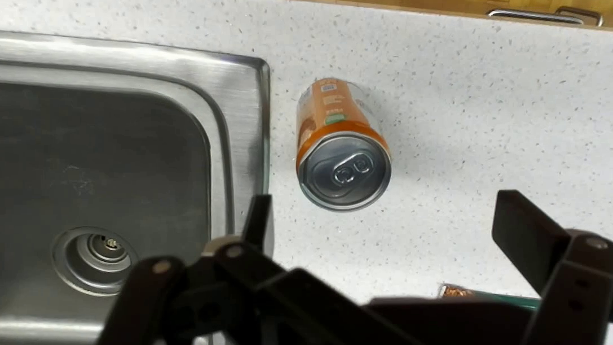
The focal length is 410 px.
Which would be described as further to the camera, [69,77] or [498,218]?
[69,77]

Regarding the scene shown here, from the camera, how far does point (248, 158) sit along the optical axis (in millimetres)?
346

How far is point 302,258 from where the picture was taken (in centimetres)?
40.3

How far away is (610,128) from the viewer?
1.127 feet

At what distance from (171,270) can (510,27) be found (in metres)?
0.30

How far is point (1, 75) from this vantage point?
1.029 feet

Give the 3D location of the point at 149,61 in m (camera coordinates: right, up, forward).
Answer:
(-0.118, 0.084, 0.307)

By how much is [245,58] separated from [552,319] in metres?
0.27

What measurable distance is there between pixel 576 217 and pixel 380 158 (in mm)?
261

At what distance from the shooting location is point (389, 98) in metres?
0.33

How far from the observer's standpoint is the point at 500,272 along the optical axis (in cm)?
41.8

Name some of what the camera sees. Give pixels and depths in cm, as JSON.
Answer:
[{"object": "counter", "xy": [477, 103], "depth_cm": 33.2}, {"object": "two-bowl sink", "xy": [246, 131], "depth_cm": 33.5}, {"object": "orange can", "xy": [341, 143], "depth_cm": 23.2}]

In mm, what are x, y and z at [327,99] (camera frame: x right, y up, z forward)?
(14, 49, 272)

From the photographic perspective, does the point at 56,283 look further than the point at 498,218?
Yes

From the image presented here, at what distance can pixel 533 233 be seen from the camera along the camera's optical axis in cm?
13.2

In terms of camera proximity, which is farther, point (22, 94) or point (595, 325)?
point (22, 94)

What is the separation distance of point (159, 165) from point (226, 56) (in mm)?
229

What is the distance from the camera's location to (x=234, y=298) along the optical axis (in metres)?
0.11
